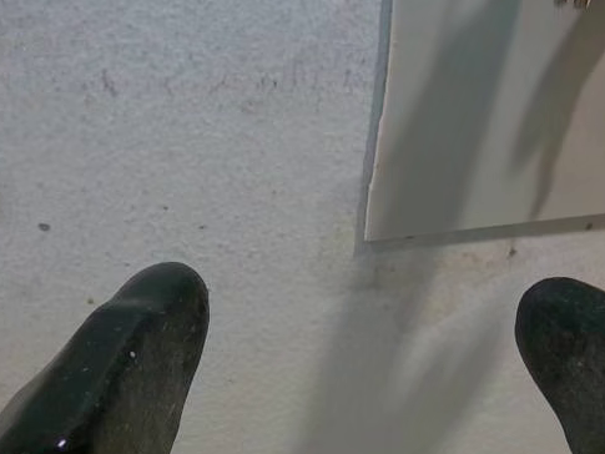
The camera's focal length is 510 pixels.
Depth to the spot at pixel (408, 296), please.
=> 26.0 cm
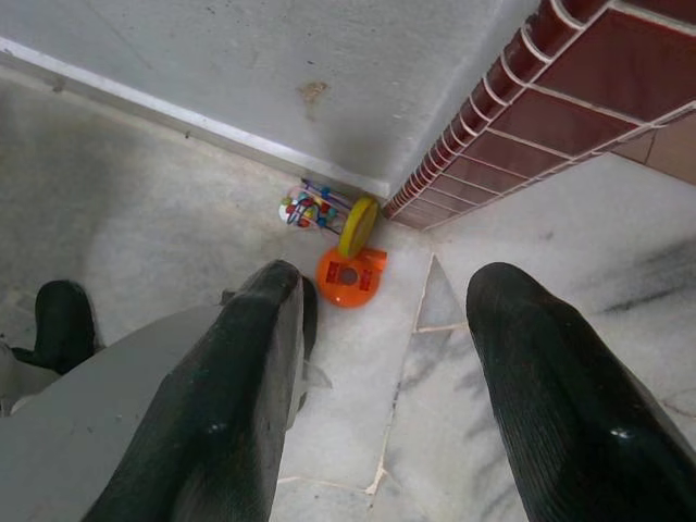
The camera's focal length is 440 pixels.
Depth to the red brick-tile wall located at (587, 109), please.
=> 17.5 cm
